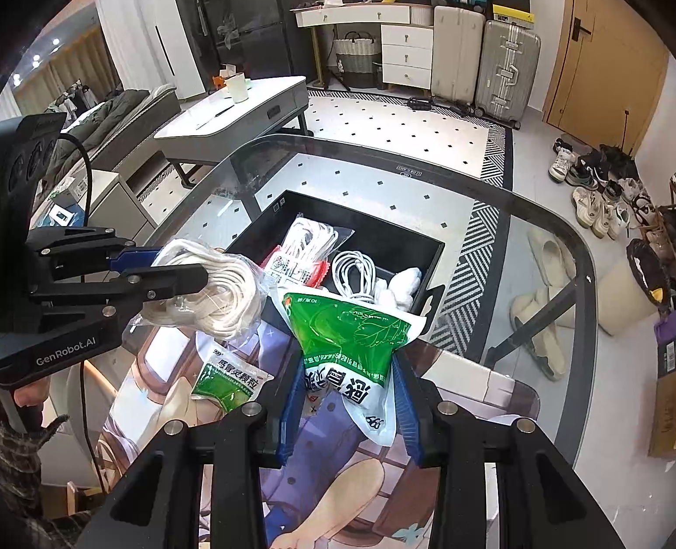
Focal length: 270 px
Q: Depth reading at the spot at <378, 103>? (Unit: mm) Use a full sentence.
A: By my estimate, the spot at <378, 103> is 1496 mm from the camera.
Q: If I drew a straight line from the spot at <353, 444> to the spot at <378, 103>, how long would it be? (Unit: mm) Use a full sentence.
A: The spot at <353, 444> and the spot at <378, 103> are 1840 mm apart.
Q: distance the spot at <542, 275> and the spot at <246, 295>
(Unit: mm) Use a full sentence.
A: The spot at <246, 295> lies at a distance from the spot at <542, 275> of about 933 mm.
